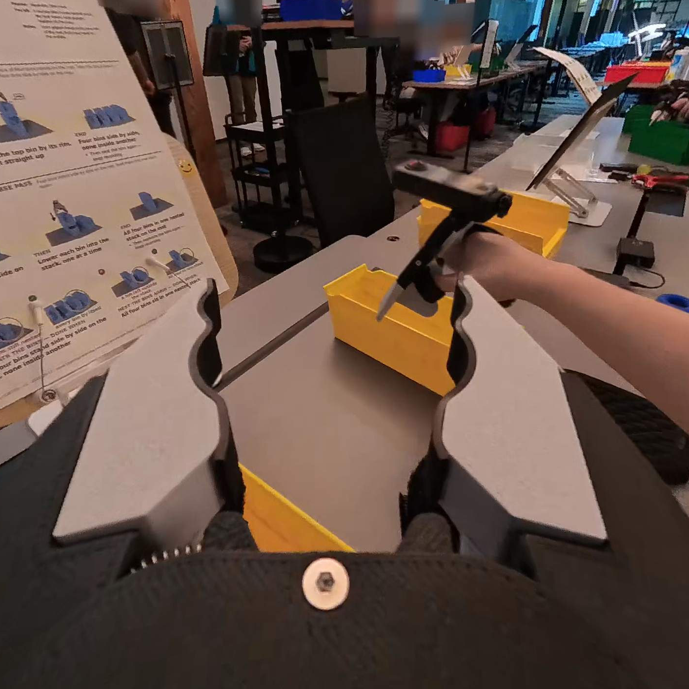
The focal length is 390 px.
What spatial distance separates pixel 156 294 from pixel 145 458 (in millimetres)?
448

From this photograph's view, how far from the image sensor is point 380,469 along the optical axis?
486mm

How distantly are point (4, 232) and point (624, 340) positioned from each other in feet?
1.83

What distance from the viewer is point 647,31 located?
417.5 cm

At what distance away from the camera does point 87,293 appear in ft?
1.36

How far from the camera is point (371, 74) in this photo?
306.1cm

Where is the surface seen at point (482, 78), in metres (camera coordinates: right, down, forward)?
(1.453, -2.817, 3.933)

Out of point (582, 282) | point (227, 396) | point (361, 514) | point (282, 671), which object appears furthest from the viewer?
point (227, 396)

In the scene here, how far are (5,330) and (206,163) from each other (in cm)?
299.9

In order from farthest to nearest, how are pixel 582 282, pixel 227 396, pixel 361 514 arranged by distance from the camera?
pixel 227 396
pixel 361 514
pixel 582 282

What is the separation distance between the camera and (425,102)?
4.14 m

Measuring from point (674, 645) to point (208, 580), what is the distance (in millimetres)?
58

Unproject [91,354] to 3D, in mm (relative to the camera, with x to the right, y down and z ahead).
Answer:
(-273, 9, 420)

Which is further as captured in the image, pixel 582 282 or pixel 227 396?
pixel 227 396

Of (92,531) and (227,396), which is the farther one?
(227,396)

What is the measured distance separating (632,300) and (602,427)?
31.8 cm

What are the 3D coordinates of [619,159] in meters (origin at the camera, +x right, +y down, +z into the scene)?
(1.165, -0.792, 1.626)

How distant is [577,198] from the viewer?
1.25m

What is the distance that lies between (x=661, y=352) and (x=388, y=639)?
0.35 metres

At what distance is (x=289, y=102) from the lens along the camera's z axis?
2390 mm

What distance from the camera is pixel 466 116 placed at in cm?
437.2

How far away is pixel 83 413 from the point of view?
0.08m
